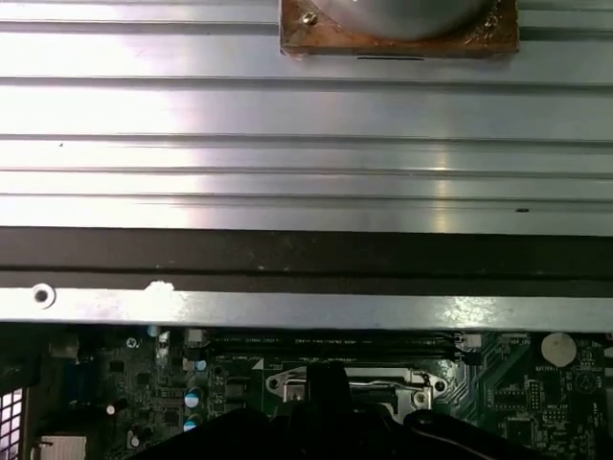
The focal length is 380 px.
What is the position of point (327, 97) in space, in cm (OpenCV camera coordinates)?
(1.5, -9.1, 25.4)

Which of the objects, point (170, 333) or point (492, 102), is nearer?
point (170, 333)

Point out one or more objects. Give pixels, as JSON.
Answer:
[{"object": "socket", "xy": [350, 385]}]

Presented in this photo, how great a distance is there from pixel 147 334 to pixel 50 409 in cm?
5.7

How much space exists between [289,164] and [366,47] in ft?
0.30

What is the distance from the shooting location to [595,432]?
0.21 m

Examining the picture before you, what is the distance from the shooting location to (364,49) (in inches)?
9.86

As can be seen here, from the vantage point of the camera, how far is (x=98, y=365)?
0.21 meters

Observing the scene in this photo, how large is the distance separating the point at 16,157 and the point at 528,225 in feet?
1.15

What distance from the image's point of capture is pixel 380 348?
0.21 m

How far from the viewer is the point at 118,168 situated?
0.26 meters

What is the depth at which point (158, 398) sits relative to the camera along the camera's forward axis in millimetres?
214

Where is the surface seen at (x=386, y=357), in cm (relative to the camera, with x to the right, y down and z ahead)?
(4.6, 7.0, 21.4)

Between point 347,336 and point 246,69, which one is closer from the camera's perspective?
point 347,336

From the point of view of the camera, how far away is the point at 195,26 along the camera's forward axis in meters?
0.26

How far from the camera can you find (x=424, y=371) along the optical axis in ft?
0.70

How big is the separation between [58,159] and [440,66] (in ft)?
0.88
